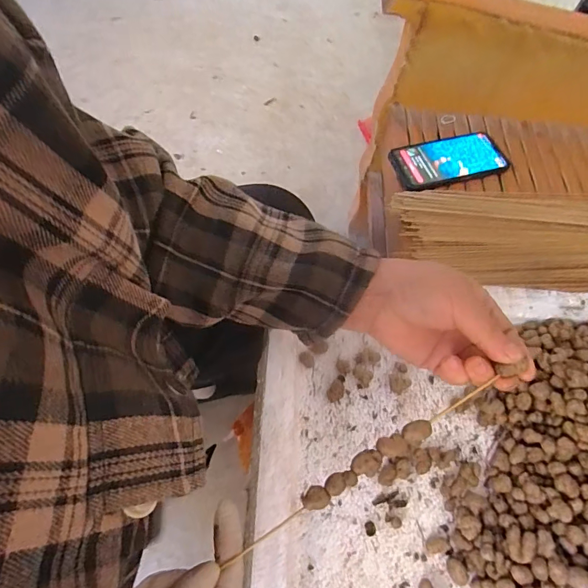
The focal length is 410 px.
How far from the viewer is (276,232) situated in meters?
0.291

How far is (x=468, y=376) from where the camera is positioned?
0.880ft

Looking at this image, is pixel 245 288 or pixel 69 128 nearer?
pixel 69 128

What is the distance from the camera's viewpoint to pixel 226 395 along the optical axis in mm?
724

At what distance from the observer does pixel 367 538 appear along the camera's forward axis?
0.348 m

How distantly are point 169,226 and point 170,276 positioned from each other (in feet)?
0.109

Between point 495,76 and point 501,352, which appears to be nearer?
point 501,352

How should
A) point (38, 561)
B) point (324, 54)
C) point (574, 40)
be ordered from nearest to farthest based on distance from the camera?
point (38, 561), point (574, 40), point (324, 54)

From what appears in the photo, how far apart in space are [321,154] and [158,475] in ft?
3.419

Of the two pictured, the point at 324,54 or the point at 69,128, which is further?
the point at 324,54

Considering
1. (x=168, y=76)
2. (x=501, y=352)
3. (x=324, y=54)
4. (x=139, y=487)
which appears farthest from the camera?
(x=324, y=54)

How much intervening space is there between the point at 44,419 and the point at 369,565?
1.013 feet

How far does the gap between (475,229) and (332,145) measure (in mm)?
657

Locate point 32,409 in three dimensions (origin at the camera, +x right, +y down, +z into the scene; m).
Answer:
(-0.083, 0.037, 0.131)

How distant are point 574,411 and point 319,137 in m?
0.938

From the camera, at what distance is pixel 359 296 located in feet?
0.929

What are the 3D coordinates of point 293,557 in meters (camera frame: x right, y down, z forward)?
(0.000, 0.214, 0.337)

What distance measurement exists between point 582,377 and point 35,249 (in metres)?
0.427

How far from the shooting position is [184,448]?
0.601ft

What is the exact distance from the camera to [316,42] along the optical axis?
4.561 feet

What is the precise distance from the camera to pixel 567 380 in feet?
1.236

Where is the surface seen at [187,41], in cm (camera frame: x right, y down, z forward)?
(-32.5, -77.2, 126.8)

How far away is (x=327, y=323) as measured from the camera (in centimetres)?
29.5
